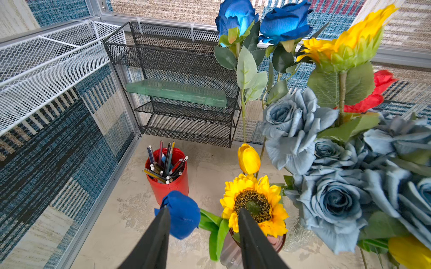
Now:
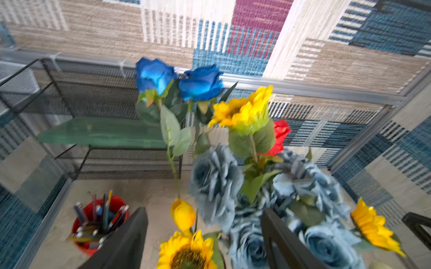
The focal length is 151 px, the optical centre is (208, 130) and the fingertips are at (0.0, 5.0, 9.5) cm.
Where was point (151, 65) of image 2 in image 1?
[236, 3]
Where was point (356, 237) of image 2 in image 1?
out of view
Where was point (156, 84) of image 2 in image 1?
[239, 24]
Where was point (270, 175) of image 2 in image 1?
[361, 129]
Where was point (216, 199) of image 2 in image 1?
[299, 134]
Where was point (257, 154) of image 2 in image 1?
[344, 105]
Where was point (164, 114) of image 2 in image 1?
[243, 55]
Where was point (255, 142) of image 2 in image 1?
[346, 89]
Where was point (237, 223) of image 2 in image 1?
[316, 169]
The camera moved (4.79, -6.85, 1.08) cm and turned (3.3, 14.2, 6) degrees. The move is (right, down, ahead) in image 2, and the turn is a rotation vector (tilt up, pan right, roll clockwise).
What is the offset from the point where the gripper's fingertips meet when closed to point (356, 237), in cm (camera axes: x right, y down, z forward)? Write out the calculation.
In image 1: out of view, so can't triangulate
Depth by eye ≈ 16.8 cm
Right of the camera ≈ 16.5 cm
Down from the camera ≈ 11.1 cm
Offset = (right, down, depth) − fingertips = (16.5, 11.1, 16.8) − (0.0, 5.0, 9.5) = (16.5, 6.1, 7.3) cm
Would the fingertips close on that exact spot? no
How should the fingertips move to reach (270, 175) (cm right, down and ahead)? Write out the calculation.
In image 1: (361, 129)
Lens distortion: small
Without the rotation = (361, 129) rotated by (-3.3, -14.2, -6) degrees = (299, 126)
Disparity in y = 126 − 175 = -49 px
Pixels from centre = 126 − 130 = -4 px
Depth = (focal length × move down − pixels from centre × move ahead) ÷ disparity = (151 × (-6.85) − (-4) × 1.08) ÷ (-49) = (-1034.35 − (-4.32)) ÷ (-49) = -1030.03 ÷ (-49) = 21.0 cm
Right of the camera ≈ 8.7 cm
Down from the camera ≈ 5.9 cm
Offset = (right, down, depth) − fingertips = (8.7, 5.9, 21.0) − (0.0, 5.0, 9.5) = (8.7, 0.9, 11.5) cm
Would the fingertips close on that exact spot? no
